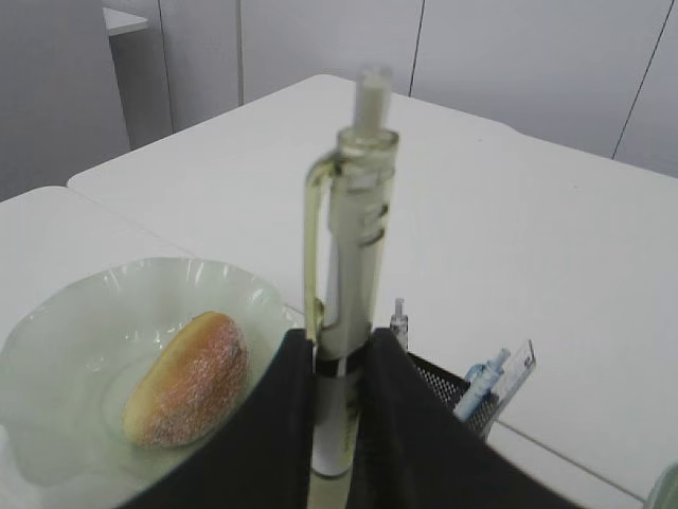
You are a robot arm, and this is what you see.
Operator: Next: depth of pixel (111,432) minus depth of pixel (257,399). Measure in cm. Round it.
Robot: 30 cm
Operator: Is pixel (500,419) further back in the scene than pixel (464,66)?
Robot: nope
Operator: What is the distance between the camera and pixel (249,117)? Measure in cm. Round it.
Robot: 91 cm
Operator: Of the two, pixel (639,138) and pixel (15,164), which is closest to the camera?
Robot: pixel (639,138)
